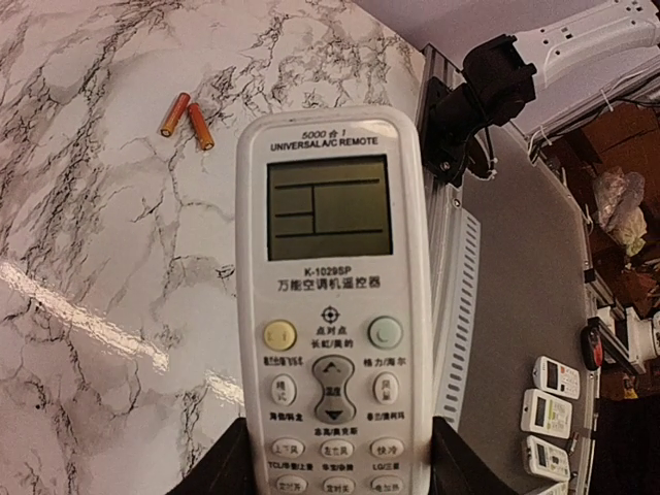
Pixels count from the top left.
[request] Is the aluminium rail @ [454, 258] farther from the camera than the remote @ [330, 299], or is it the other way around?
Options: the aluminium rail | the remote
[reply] the aluminium rail
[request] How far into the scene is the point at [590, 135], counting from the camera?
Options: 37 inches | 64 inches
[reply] 64 inches
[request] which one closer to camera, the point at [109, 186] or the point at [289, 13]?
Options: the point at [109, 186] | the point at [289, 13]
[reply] the point at [109, 186]
